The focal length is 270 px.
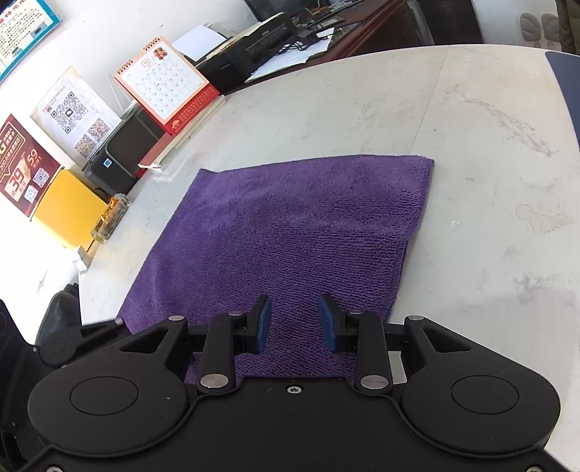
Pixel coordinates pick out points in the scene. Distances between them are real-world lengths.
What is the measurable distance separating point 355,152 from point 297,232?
3.92 inches

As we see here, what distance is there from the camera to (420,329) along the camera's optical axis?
0.262ft

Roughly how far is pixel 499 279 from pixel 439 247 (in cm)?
4.5

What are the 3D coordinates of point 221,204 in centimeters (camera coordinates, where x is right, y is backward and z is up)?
(-8.6, -31.5, 3.9)

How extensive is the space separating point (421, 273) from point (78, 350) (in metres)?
0.251

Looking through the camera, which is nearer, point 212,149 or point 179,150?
point 212,149

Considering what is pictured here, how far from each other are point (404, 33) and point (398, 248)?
1.503 m

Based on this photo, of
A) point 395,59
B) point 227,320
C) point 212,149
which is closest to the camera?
point 227,320

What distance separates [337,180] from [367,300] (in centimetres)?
11.6

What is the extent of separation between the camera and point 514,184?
0.139 meters

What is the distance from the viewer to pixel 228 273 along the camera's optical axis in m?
0.234

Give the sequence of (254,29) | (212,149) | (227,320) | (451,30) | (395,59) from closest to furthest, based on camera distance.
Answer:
1. (227,320)
2. (395,59)
3. (212,149)
4. (254,29)
5. (451,30)

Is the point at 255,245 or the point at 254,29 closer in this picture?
the point at 255,245

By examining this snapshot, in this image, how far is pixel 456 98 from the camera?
8.41 inches

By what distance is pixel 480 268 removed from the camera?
12.9 centimetres

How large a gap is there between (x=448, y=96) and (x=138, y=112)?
78.0cm

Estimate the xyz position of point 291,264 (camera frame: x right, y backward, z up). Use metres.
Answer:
(-0.001, -0.201, -0.020)

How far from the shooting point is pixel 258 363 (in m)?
0.165

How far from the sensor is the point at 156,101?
552mm

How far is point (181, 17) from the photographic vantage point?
33.75 inches

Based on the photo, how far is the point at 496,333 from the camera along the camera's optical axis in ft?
0.344

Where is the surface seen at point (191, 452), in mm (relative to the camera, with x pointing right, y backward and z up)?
(-18, -35, -38)

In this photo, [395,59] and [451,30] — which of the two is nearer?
[395,59]
